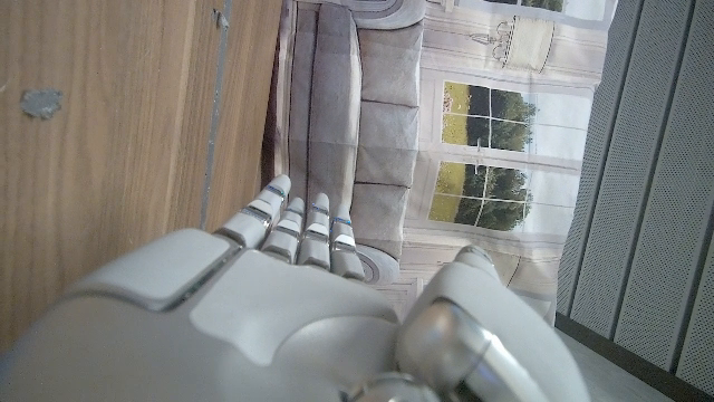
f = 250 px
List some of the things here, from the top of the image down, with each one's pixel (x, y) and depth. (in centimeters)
1. grey perforated panel: [620, 36]; 127.8 cm
2. grey perforated panel: [650, 78]; 113.5 cm

